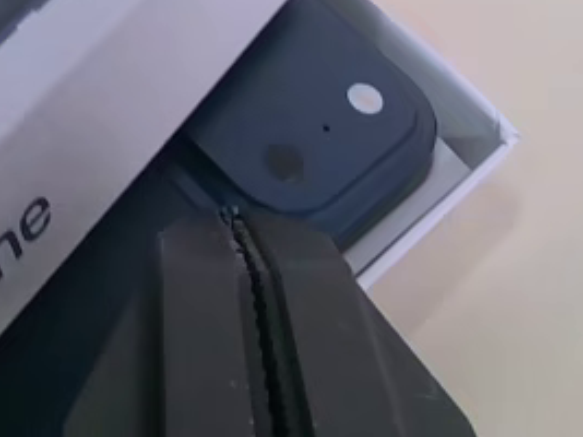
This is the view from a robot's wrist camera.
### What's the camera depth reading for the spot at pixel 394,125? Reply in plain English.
Estimated at 13.0 centimeters.

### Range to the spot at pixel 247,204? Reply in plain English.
Roughly 11.7 centimeters from the viewpoint.

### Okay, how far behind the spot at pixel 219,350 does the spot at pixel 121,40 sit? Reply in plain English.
Looks like 2.4 centimeters.

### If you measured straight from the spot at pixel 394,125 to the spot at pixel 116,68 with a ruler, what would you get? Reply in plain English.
That's roughly 5.0 centimeters.

